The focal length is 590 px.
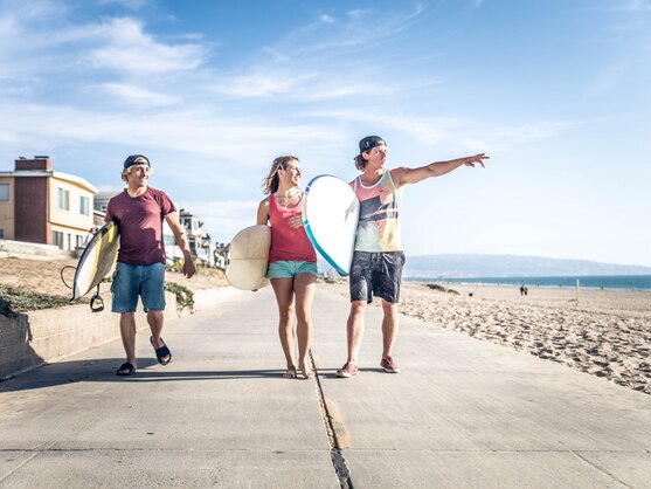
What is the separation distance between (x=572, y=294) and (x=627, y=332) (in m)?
67.8

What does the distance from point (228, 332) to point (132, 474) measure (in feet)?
22.6

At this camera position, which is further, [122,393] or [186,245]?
[186,245]

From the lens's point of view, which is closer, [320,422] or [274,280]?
[320,422]

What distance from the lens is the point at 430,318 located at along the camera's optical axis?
15.0 meters

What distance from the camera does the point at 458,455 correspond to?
3.14 meters

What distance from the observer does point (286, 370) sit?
18.2 feet

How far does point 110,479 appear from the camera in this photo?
8.90ft

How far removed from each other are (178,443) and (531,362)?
4612 millimetres

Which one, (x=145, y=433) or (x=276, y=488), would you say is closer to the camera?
(x=276, y=488)

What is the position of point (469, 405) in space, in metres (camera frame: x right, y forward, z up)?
(1.06, 4.36, -1.18)

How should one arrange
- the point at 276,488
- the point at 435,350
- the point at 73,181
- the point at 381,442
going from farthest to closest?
the point at 73,181, the point at 435,350, the point at 381,442, the point at 276,488

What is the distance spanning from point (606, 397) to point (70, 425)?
400 cm

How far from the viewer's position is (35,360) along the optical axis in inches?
229

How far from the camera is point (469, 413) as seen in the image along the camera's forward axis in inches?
162

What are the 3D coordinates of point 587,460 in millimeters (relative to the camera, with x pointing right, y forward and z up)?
(1369, 3096, -1128)

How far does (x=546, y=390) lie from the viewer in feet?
16.4

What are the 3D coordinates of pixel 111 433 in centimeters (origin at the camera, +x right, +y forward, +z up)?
(-125, 346, -110)

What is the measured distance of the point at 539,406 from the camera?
14.3 feet

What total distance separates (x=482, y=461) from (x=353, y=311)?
8.81ft

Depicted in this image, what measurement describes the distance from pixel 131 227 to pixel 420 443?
3.53 metres

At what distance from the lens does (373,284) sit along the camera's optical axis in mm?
5659

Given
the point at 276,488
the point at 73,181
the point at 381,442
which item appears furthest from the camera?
the point at 73,181
